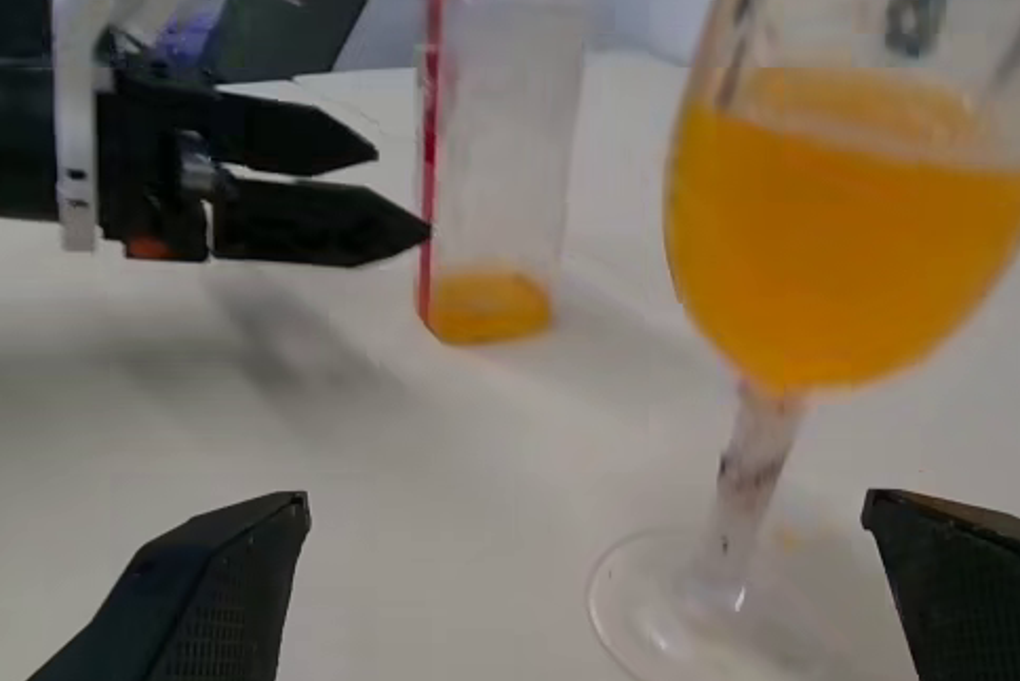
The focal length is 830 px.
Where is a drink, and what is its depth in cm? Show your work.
Location: (848, 211)
Edges: (670, 224), (1019, 241)
Size in pixels = √((1019 - 670)² + (241 - 224)²) = 349 px
Real size ≈ 6.5 cm
Distance = focal length · real size / size in pixels = 830 · 6.5 / 349 = 15.5 cm
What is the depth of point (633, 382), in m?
0.35
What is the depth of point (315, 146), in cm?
34.7
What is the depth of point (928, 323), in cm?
15.7
